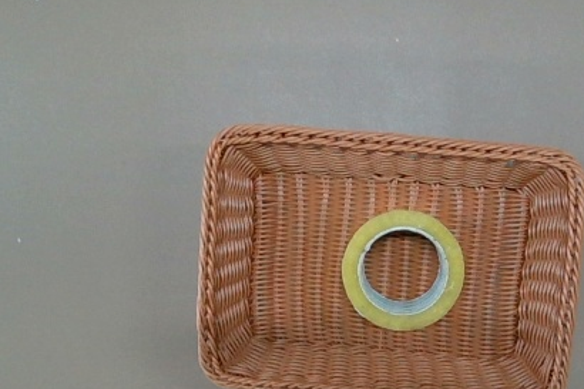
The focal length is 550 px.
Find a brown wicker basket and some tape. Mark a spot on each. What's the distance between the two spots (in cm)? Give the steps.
Brown wicker basket: pixel (291, 193), depth ≈ 55.4 cm
Tape: pixel (415, 314), depth ≈ 51.0 cm
Difference in the image plane ≈ 16.7 cm
Depth difference = 55.4 − 51.0 = 4.4 cm
Distance = √(difference in the image plane² + depth difference²) = √(16.7² + 4.4²) = 17.3 cm
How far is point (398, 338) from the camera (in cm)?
56.5
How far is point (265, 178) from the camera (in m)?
0.55
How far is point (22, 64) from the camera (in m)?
0.55
